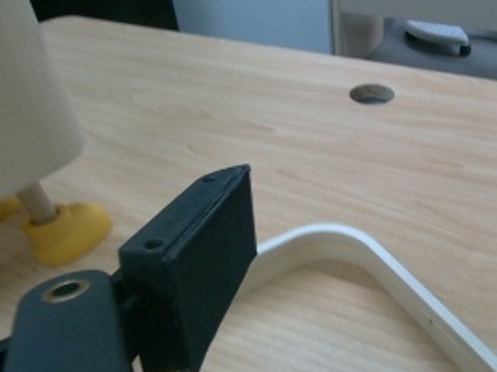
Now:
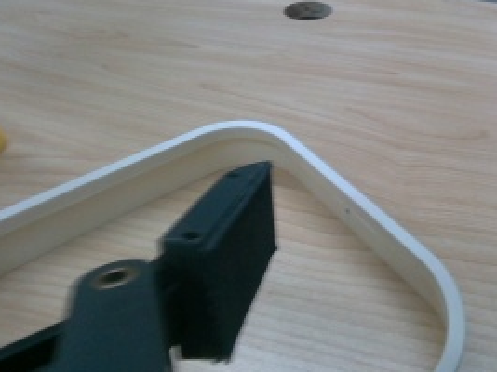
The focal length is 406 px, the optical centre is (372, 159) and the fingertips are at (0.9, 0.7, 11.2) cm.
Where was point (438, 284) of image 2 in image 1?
out of view
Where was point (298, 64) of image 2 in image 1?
[367, 152]
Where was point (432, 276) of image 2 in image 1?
out of view
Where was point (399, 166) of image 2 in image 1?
[471, 269]
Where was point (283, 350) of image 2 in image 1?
out of view
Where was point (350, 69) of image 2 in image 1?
[417, 159]
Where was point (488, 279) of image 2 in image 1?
out of view
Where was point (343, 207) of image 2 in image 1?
[427, 318]
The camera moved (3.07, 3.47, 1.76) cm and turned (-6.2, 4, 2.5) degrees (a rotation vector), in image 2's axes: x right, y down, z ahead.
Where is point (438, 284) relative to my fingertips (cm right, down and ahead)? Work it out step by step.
Same point in image 1: out of view, so can't triangulate
Depth by eye ≈ 15.4 cm
Right of the camera = (x - centre x) * depth / focal length = (438 - 372) * 15.4 / 406 = 2.5 cm
Down from the camera = (y - centre y) * depth / focal length = (284 - 159) * 15.4 / 406 = 4.7 cm
Offset = (right, down, depth) - fingertips = (2.5, 4.7, 15.4) - (0.9, 0.7, 11.2) = (1.6, 4.0, 4.2) cm
Between the fingers? no
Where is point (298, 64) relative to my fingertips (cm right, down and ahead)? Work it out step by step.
Same point in image 1: (367, 152)
Lens distortion: small
Without the rotation = (367, 152) rotated by (6.2, -4, -2.5) degrees = (337, 109)
Disparity in y = 109 - 64 = 45 px
Pixels from centre = 109 - 159 = -50 px
Depth = (focal length * move down - pixels from centre * move ahead) / disparity = (406 * 3.47 - (-50) * 1.76) / 45 = (1408.82 - (-88)) / 45 = 1496.82 / 45 = 33.3 cm
Right of the camera = (x - centre x) * depth / focal length = (298 - 372) * 33.3 / 406 = -6.1 cm
Down from the camera = (y - centre y) * depth / focal length = (64 - 159) * 33.3 / 406 = -7.8 cm
Offset = (right, down, depth) - fingertips = (-6.1, -7.8, 33.3) - (0.9, 0.7, 11.2) = (-7.0, -8.5, 22.1) cm
Between the fingers? no
